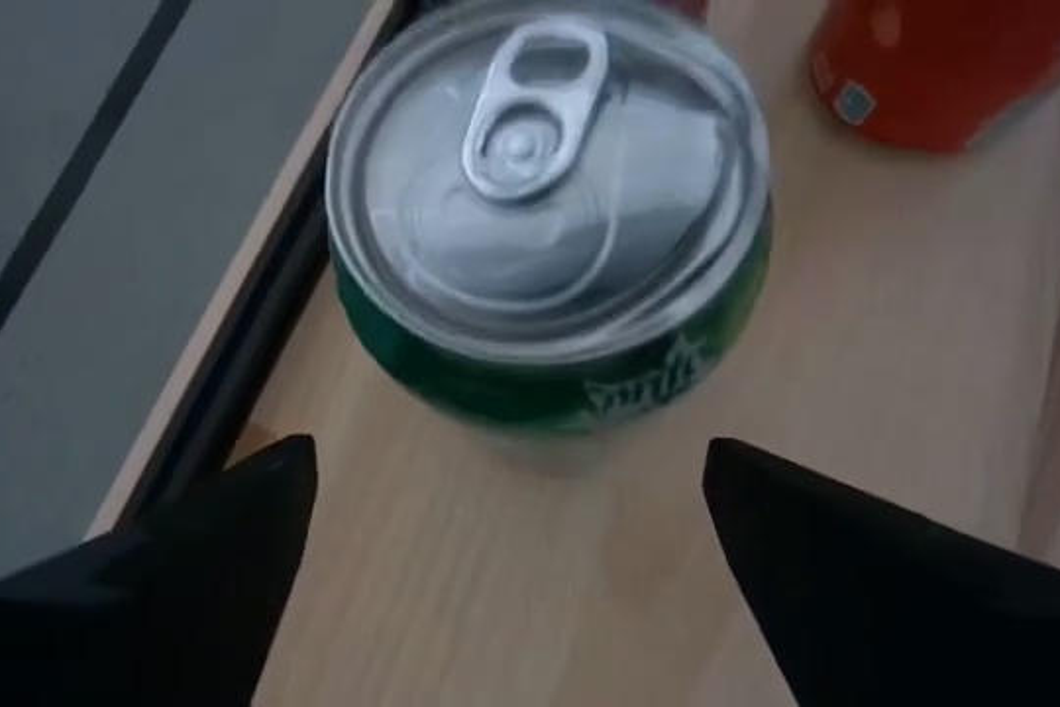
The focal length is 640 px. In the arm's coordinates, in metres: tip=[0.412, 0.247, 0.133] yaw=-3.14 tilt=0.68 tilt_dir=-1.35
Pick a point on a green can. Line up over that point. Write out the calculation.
Green can: pixel (544, 217)
Where the gripper would land: (518, 470)
Offset right in the picture ~ 0.008 m
Offset up in the picture ~ 0.022 m
Picture right, in the arm's axes = (cos(yaw), sin(yaw)) = (cos(-3.14), sin(-3.14)) = (-1.000, -0.002)
Picture up, in the arm's axes = (-sin(yaw), cos(yaw)) = (0.002, -1.000)
Move = offset right * picture right + offset up * picture up = 0.008 * (-1.000, -0.002) + 0.022 * (0.002, -1.000) = (-0.008, -0.022) m
New position = tip + move = (0.412, 0.247) + (-0.008, -0.022) = (0.404, 0.225) m
Distance to move = sqrt((-0.008)**2 + (-0.022)**2) = 0.023 m
Lined up to begin with (within 0.02 m)? 0.023 >= 0.02, so no
